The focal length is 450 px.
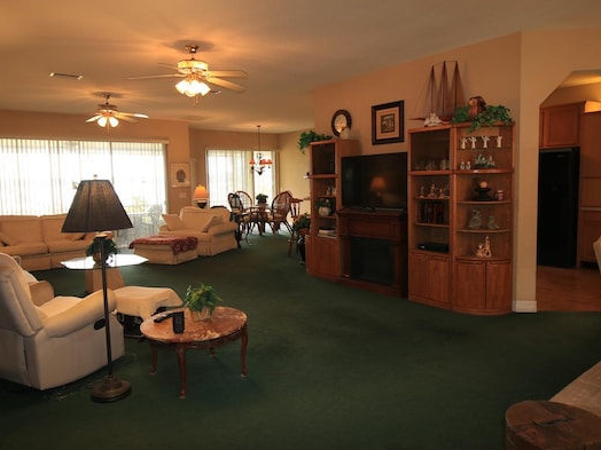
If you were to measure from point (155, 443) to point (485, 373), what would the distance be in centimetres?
230

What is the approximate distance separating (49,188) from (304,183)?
634 centimetres

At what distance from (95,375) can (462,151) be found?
3.99m

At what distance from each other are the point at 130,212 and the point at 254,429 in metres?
7.78

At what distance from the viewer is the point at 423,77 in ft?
17.3

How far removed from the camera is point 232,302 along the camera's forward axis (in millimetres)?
5200

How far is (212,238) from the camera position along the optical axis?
8236 millimetres

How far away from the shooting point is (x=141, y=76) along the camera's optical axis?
566 centimetres

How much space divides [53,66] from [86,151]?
4022 mm

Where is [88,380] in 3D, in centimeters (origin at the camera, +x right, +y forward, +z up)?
(-154, 325, -114)

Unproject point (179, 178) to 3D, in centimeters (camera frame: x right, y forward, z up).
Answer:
(-271, 1003, 106)

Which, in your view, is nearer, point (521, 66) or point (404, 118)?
point (521, 66)

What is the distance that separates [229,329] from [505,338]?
245 cm

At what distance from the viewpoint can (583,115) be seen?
6.41 m

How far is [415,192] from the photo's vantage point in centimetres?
512

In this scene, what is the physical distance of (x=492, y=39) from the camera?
4.63 meters

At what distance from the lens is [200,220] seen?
8693mm

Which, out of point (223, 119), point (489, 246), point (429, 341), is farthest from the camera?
point (223, 119)

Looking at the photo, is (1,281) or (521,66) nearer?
(1,281)

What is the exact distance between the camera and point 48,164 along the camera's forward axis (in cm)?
841

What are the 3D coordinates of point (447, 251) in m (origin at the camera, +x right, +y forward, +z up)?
(1.57, 4.87, -0.28)

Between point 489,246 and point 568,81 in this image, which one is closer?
point 489,246

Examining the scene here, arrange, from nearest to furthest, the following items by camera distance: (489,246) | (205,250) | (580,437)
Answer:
1. (580,437)
2. (489,246)
3. (205,250)
